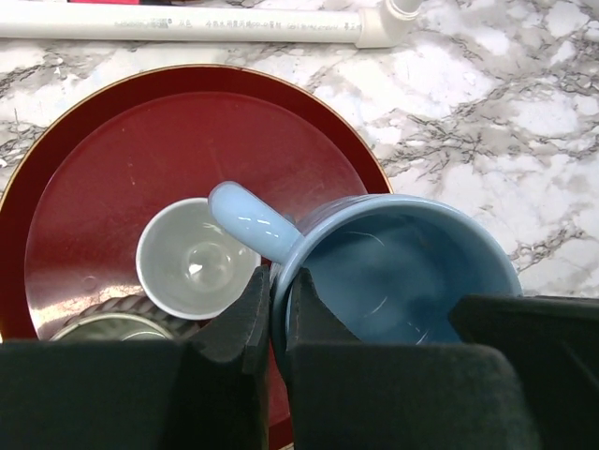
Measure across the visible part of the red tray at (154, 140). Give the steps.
Actual span: about 26.2 cm
Edges: (5, 242), (326, 105)
Span in the image = sqrt((326 - 5)^2 + (242 - 105)^2) = 349 px
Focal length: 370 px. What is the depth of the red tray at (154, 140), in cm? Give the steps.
Depth = focal length * actual span / span in the image = 370 * 26.2 / 349 = 27.8 cm
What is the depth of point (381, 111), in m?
0.347
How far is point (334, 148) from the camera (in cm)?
32.9
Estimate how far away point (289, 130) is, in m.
0.324
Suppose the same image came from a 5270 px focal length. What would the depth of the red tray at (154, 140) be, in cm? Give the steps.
Depth = focal length * actual span / span in the image = 5270 * 26.2 / 349 = 395.6 cm
